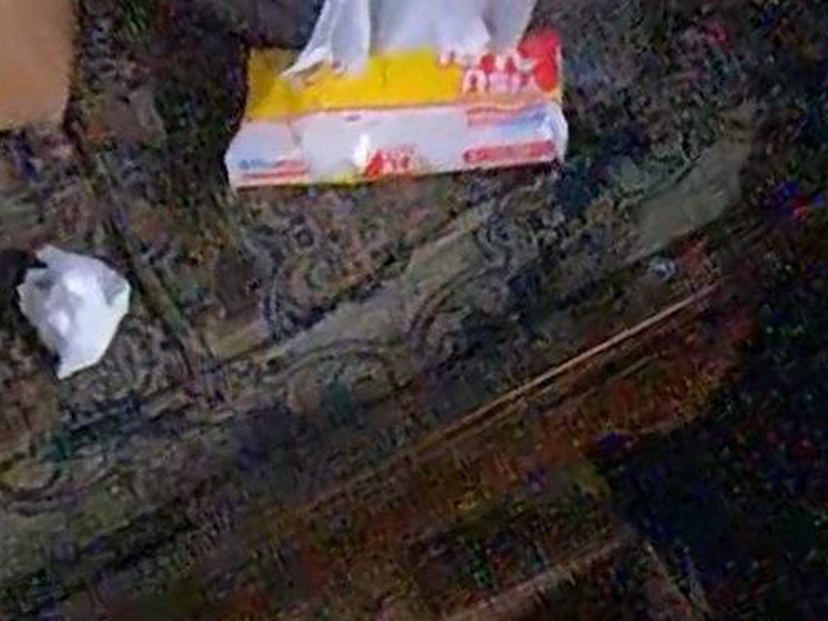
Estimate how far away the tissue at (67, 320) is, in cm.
52.9
